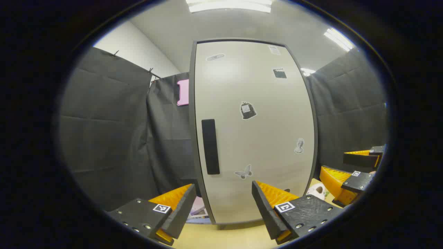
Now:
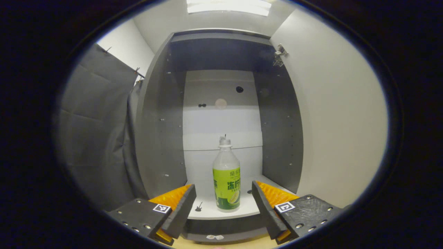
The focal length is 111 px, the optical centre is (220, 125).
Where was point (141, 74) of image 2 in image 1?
[155, 74]
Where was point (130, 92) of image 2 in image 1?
[148, 92]
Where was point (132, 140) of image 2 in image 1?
[155, 137]
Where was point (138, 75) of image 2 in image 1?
[152, 75]
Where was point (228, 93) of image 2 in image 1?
hidden
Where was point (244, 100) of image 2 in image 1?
hidden
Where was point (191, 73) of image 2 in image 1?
hidden
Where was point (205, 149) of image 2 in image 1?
hidden
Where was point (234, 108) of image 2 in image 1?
hidden
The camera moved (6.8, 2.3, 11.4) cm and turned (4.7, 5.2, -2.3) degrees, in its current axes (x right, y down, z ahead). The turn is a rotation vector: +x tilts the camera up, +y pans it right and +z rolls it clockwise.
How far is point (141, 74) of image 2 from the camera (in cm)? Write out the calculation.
In image 1: (155, 74)
Lens distortion: too large to triangulate
Depth by eye: about 101.4 cm
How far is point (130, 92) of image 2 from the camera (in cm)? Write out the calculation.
In image 1: (148, 92)
Lens distortion: too large to triangulate
Depth by eye: about 85.2 cm
